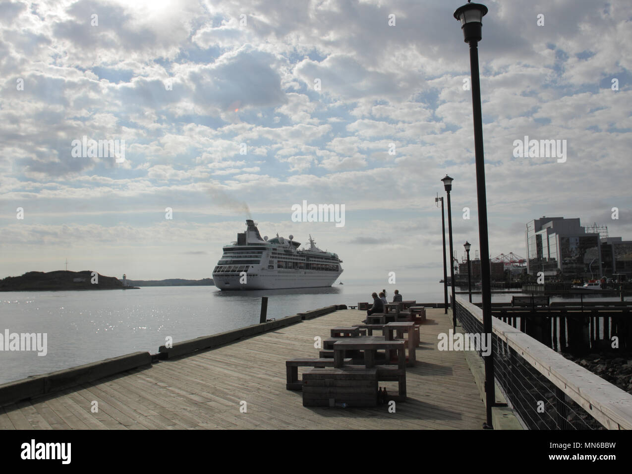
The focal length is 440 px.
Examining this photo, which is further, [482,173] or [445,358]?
[445,358]

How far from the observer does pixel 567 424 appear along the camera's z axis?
405 centimetres

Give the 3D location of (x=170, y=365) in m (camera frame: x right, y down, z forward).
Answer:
(-2.55, 2.25, 7.73)

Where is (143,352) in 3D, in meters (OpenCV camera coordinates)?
(-3.01, 2.02, 7.74)

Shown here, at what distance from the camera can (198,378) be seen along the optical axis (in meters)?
6.80

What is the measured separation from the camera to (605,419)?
2145 millimetres

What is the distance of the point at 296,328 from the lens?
13650mm

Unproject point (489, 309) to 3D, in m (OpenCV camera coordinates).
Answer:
(1.88, 0.79, 4.76)

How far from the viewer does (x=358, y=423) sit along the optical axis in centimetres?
461

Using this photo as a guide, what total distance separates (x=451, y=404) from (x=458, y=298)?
9.12 metres

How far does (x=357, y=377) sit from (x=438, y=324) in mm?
9989

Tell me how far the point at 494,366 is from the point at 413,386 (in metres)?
1.13

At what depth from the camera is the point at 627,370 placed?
16.7 metres

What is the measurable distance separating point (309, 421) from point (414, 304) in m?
13.1

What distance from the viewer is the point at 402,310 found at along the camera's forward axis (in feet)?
47.2

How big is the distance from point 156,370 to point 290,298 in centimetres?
5689

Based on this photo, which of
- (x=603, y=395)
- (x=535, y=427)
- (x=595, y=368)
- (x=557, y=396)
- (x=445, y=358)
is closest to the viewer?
(x=603, y=395)

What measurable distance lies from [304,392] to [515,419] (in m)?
2.30

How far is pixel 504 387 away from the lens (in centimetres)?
544

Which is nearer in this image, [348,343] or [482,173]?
[482,173]

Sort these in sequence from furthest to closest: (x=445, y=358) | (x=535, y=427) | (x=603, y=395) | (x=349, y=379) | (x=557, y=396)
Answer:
(x=445, y=358)
(x=349, y=379)
(x=535, y=427)
(x=557, y=396)
(x=603, y=395)

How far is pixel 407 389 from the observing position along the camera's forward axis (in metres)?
6.03

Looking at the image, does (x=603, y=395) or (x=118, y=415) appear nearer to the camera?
(x=603, y=395)
